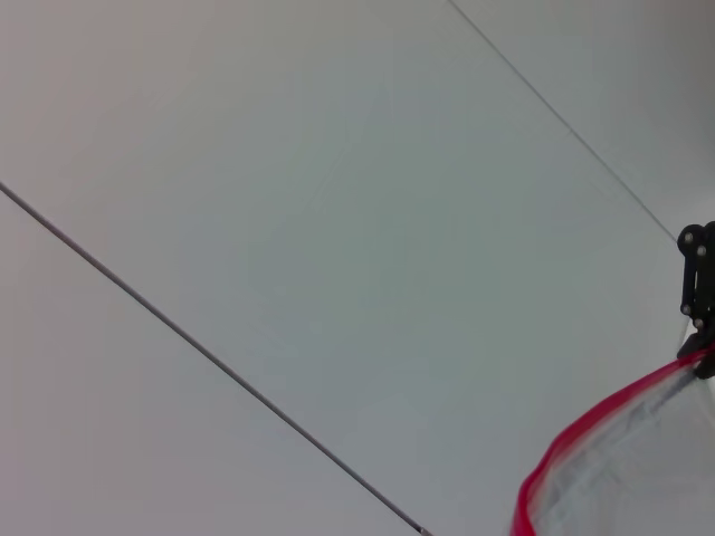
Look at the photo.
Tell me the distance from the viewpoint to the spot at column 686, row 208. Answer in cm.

Close to 73 centimetres.

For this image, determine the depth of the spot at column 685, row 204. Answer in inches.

Estimated at 29 inches.

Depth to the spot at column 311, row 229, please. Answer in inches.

18 inches.

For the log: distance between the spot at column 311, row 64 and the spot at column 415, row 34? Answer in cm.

The distance is about 12 centimetres.

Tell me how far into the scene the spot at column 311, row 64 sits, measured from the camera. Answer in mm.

Close to 507 millimetres.

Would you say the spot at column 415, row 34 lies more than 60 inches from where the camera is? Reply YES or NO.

NO

